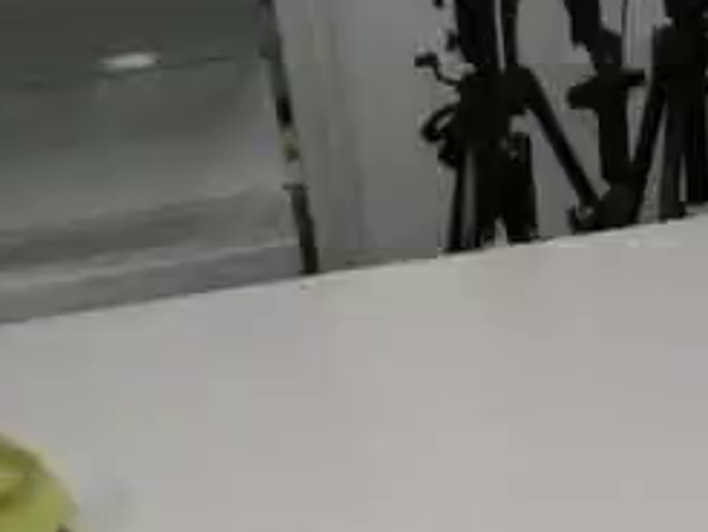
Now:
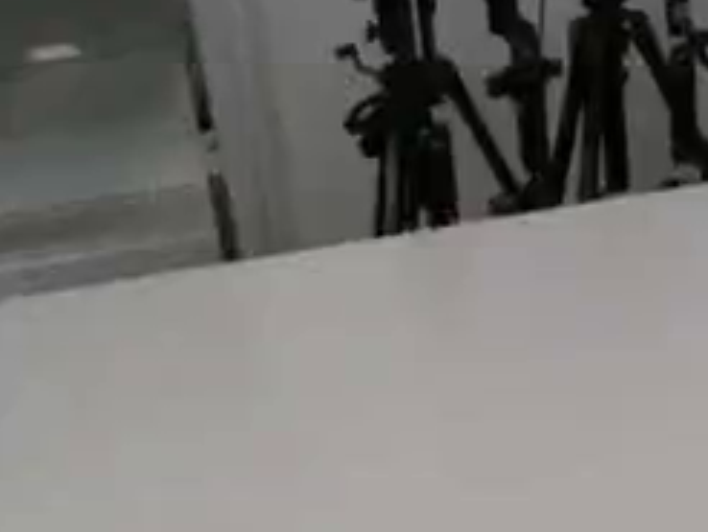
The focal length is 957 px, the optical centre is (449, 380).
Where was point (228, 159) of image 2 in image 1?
[310, 168]
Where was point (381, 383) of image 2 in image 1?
[476, 407]
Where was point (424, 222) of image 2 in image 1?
[500, 234]
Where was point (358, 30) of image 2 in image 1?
[438, 39]
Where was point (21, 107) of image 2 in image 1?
[105, 115]
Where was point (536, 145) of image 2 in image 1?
[616, 156]
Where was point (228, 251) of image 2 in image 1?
[307, 260]
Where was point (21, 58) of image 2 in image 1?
[102, 68]
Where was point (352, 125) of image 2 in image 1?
[430, 134]
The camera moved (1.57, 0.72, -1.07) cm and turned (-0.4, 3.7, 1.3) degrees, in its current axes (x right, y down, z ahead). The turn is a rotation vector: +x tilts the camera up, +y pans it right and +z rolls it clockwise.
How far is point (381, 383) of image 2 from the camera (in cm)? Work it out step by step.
Same point in image 1: (476, 407)
Lens distortion: small
Without the rotation = (476, 407) rotated by (0.4, -3.7, -1.3) degrees = (415, 400)
Disparity in x = 415 − 381 = 34 px
Pixels from centre = 415 − 449 = -34 px
Depth = (focal length × move right − pixels from centre × move ahead) / disparity = (957 × 1.57 − (-34) × (-1.07)) / 34 = (1502.49 − 36.38) / 34 = 1466.11 / 34 = 43.1 cm
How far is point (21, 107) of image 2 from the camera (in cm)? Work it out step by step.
Same point in image 1: (105, 115)
Lens distortion: small
Without the rotation = (105, 115) rotated by (0.4, -3.7, -1.3) degrees = (26, 110)
Disparity in x = 26 − 21 = 5 px, too small to triangulate
Depth ≈ 137.5 cm
